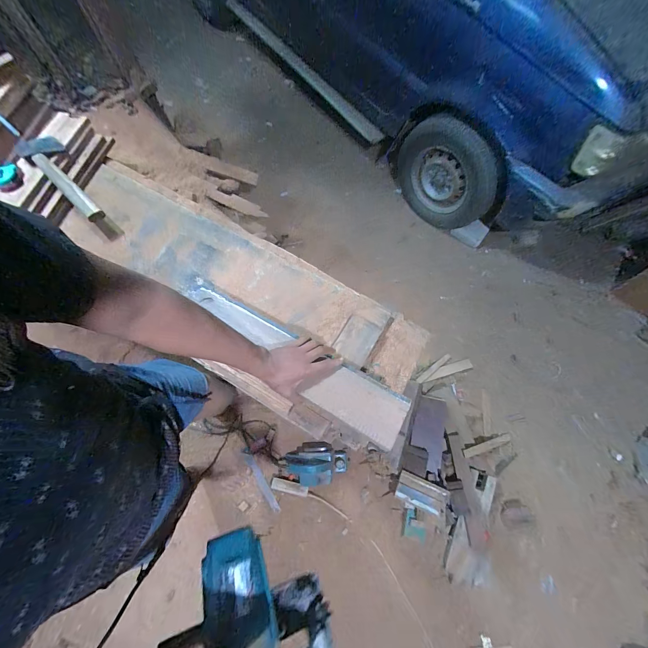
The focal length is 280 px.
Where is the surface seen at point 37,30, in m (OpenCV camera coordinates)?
(-1.688, -1.730, 1.673)

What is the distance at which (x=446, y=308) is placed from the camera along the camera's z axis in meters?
1.858

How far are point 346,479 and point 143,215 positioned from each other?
4.290 ft

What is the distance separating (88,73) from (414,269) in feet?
7.717

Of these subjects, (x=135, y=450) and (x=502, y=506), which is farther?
(x=502, y=506)

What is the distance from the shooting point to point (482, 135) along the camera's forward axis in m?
1.276

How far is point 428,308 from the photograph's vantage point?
1889 mm

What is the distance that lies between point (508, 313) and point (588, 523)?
3.920 feet

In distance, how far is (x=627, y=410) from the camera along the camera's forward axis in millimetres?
1579

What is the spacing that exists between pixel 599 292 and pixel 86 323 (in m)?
2.382

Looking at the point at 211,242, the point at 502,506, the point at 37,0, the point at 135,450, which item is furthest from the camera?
the point at 37,0

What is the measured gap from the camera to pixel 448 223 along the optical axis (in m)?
1.731

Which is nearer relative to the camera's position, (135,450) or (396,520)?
(135,450)

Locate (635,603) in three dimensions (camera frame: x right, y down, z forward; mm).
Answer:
(1436, 1289, 1310)

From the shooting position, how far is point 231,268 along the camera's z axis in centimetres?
84.4

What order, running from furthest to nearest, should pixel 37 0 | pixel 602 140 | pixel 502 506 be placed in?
1. pixel 37 0
2. pixel 502 506
3. pixel 602 140

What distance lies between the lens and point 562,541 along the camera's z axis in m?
1.564

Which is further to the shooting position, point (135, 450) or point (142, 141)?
point (142, 141)

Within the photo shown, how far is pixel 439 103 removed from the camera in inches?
49.58

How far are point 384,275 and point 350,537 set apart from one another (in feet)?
4.765

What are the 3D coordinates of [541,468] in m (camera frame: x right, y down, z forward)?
(1.303, 0.865, 1.699)

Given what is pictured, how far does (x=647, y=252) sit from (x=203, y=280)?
232.4 centimetres

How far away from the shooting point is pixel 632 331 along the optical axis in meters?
1.632
